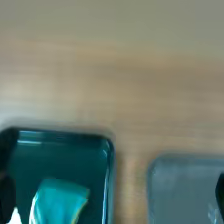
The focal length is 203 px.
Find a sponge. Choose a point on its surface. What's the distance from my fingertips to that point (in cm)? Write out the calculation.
Where the fingertips would meet: pixel (114, 184), depth ≈ 9.5 cm
Sponge: pixel (58, 200), depth ≈ 27.3 cm
Ahead = object depth - fingertip depth = 27.3 - 9.5 = 17.8 cm
Right of the fingertips ≈ -7.7 cm
Down from the fingertips ≈ 8.6 cm
Total distance = sqrt(ahead^2 + right^2 + down^2) = sqrt(17.8^2 + (-7.7)^2 + 8.6^2) = 21.2 cm
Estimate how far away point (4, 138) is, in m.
0.32
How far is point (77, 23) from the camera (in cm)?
46.3
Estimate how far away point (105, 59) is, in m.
0.47
